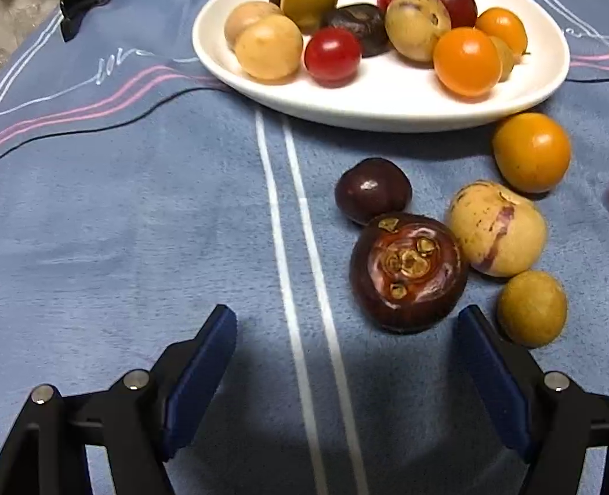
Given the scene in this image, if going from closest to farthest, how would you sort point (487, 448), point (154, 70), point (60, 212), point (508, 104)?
point (487, 448) < point (508, 104) < point (60, 212) < point (154, 70)

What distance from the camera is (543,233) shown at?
10.9cm

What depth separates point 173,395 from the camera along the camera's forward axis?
0.08 m

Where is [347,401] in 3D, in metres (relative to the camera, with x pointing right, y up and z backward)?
(0.014, -0.054, -0.116)

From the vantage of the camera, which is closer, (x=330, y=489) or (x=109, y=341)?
(x=330, y=489)

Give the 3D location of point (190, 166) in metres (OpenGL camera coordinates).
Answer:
(-0.060, 0.041, -0.176)

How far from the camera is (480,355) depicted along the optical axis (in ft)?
0.30

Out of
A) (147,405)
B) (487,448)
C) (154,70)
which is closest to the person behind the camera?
(147,405)

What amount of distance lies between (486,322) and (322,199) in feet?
0.29

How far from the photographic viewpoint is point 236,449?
111 mm

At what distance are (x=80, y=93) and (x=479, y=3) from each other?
340 millimetres

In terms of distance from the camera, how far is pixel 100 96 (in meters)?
0.22

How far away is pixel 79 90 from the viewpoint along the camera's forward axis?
233 millimetres

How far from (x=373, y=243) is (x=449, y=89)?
0.11 metres

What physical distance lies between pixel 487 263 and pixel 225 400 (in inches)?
4.16

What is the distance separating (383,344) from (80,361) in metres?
0.13

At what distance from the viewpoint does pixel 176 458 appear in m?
0.11

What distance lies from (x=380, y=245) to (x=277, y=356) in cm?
5.5

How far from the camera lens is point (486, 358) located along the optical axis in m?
0.09

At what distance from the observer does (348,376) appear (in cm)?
12.1

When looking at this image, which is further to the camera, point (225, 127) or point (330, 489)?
point (225, 127)

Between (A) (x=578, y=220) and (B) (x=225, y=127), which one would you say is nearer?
(A) (x=578, y=220)

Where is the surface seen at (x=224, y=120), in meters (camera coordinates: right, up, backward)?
(-0.043, 0.065, -0.175)
